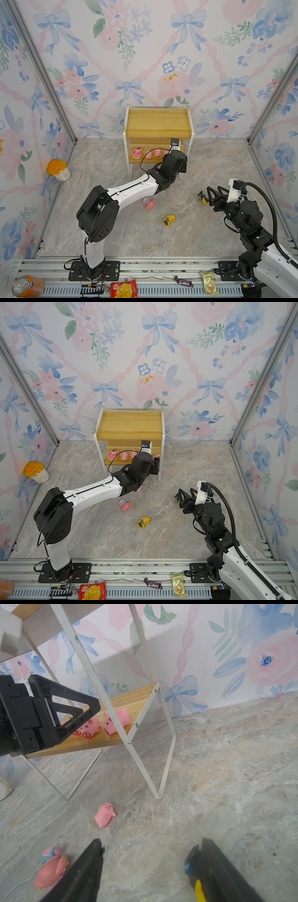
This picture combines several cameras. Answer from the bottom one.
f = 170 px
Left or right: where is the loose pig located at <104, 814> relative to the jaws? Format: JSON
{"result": "left"}
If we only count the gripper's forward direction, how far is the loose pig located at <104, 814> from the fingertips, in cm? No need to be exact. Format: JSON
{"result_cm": 20}
